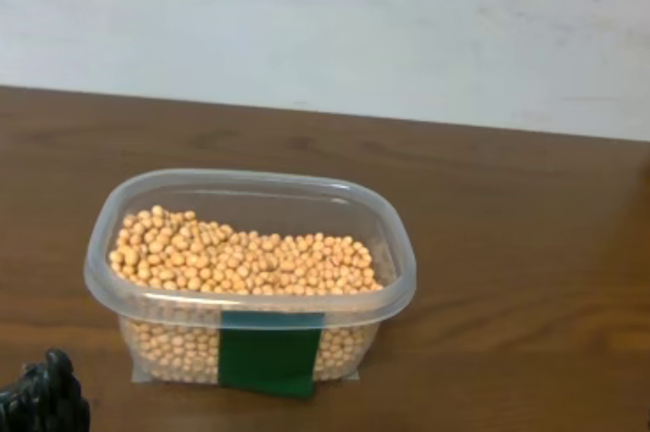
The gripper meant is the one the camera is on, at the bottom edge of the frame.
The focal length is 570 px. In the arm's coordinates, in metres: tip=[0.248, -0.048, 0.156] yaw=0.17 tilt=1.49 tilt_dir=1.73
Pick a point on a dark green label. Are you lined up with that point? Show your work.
Dark green label: at (267, 357)
Spot straight below the gripper: below the picture
Offset right in the picture ≈ -0.028 m
Offset up in the picture ≈ 0.140 m
Picture right, in the arm's axes = (cos(yaw), sin(yaw)) = (cos(0.17), sin(0.17)) = (0.986, 0.169)
Picture up, in the arm's axes = (-sin(yaw), cos(yaw)) = (-0.169, 0.986)
Move = offset right · picture right + offset up · picture up = -0.028 · (0.986, 0.169) + 0.140 · (-0.169, 0.986) = (-0.051, 0.133) m
Goal = tip + move = (0.248, -0.048) + (-0.051, 0.133) = (0.197, 0.085) m
Distance to move = √((-0.051)² + 0.133²) = 0.142 m
Lined up (within 0.02 m)? 0.142 ≥ 0.02, so no
